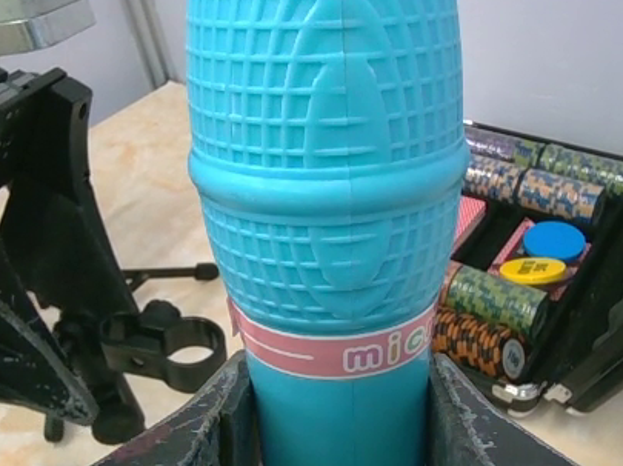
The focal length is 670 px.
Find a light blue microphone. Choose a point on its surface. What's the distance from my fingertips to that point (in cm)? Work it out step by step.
Where the fingertips would meet: at (347, 368), depth ≈ 14.9 cm
Light blue microphone: at (325, 76), depth ≈ 8.7 cm
Forward = object depth - fingertip depth = 8.7 - 14.9 = -6.2 cm
Right of the fingertips ≈ -0.1 cm
Down from the fingertips ≈ -4.7 cm
Distance = sqrt(forward^2 + right^2 + down^2) = sqrt((-6.2)^2 + (-0.1)^2 + (-4.7)^2) = 7.8 cm
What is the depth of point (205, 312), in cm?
56.5
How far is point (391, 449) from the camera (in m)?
0.121
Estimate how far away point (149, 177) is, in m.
0.737
